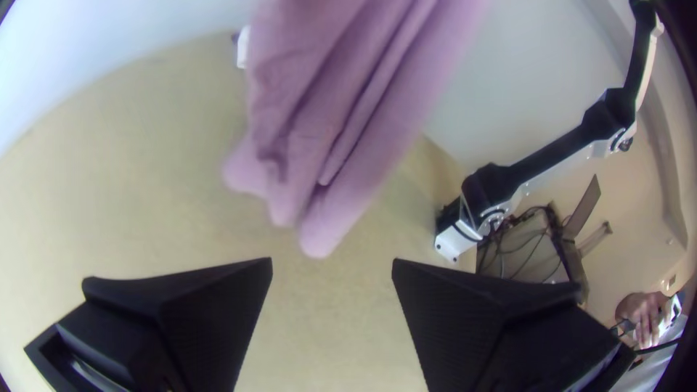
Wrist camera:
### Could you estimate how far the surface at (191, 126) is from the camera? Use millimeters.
About 303 millimeters.

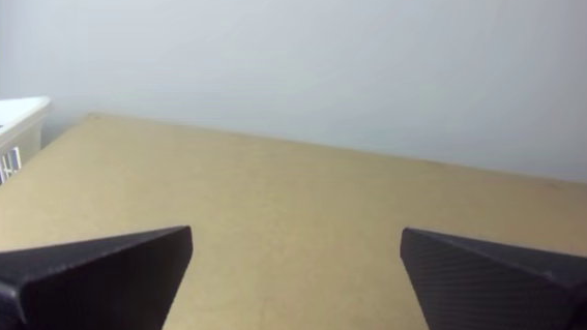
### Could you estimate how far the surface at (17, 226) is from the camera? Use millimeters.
About 240 millimeters.

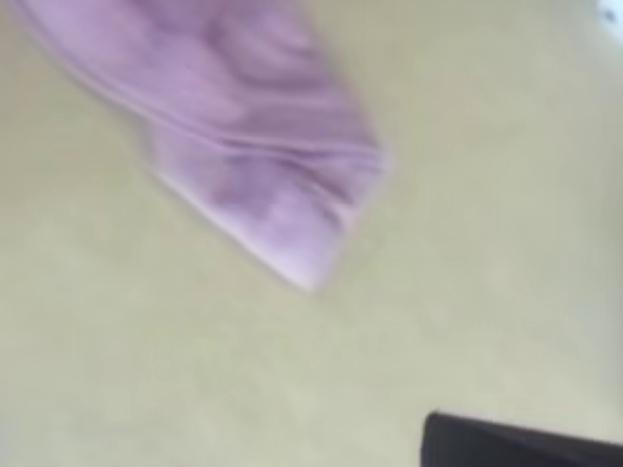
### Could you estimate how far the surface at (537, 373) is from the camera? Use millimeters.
About 245 millimeters.

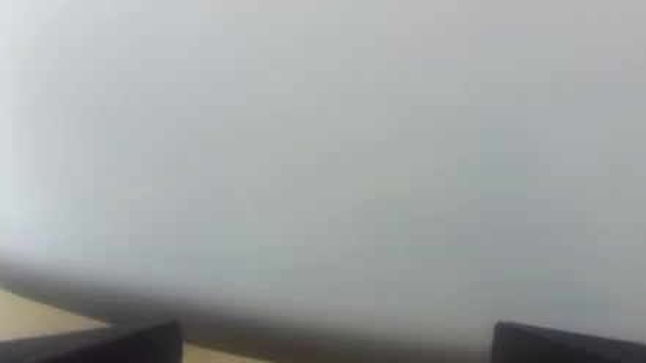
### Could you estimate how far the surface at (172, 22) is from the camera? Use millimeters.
About 411 millimeters.

